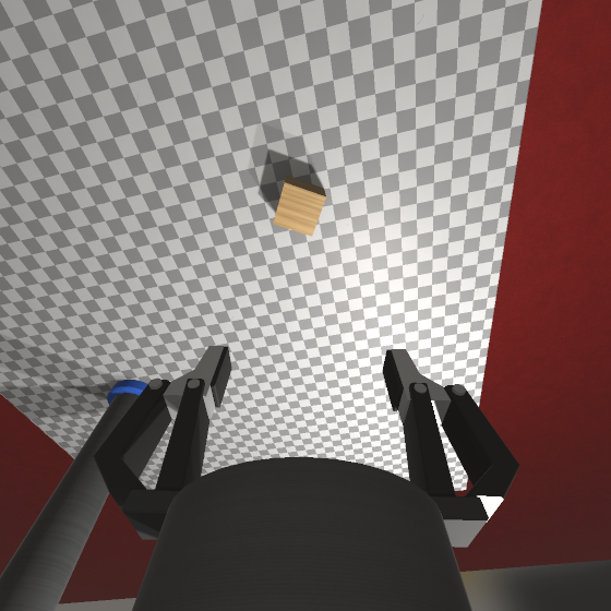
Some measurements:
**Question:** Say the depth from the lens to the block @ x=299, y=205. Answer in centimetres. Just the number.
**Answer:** 34.1

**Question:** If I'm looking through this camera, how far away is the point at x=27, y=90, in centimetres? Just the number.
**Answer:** 31.6

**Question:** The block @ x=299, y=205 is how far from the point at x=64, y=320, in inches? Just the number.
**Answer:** 16.6

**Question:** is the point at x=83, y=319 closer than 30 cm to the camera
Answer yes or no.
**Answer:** No

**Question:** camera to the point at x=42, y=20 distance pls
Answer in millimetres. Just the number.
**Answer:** 287

